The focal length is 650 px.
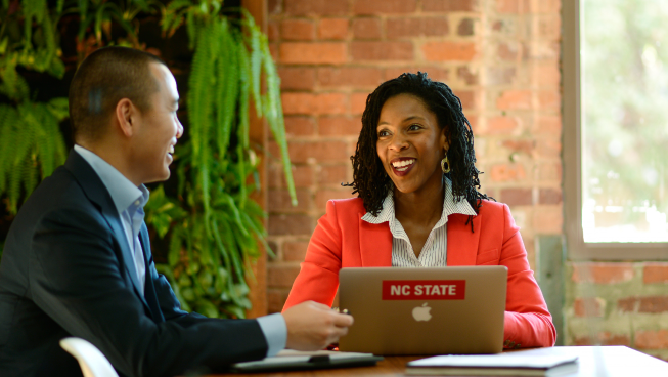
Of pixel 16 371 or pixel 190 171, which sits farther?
pixel 190 171

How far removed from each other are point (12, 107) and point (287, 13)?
109cm

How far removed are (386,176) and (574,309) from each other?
1019mm

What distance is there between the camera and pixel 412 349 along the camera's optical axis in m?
1.38

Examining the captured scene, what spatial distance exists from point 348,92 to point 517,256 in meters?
1.01

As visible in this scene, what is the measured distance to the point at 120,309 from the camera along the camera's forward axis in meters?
1.17

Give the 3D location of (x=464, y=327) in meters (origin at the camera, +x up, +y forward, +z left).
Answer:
(-0.29, 1.35, -0.27)

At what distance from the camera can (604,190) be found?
2665mm

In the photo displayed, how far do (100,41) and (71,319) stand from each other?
149 centimetres

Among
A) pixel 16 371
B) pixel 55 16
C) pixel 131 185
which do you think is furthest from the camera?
pixel 55 16

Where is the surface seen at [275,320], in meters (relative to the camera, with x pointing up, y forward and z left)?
(-0.25, 1.25, 0.11)

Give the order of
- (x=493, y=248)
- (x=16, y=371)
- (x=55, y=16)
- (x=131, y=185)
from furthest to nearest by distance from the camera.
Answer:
1. (x=55, y=16)
2. (x=493, y=248)
3. (x=131, y=185)
4. (x=16, y=371)

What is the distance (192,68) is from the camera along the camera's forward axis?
7.42 feet

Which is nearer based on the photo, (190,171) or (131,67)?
(131,67)

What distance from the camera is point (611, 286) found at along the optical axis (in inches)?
102

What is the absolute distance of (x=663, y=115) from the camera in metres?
2.69

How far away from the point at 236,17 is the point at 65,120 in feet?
2.46

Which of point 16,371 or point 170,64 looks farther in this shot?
point 170,64

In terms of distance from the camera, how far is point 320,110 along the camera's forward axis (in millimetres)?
2572

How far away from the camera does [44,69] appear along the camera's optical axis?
2328 millimetres

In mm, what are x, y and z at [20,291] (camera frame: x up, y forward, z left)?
(-205, 1286, 624)

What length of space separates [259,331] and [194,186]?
125 centimetres

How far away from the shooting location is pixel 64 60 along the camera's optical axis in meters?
2.46
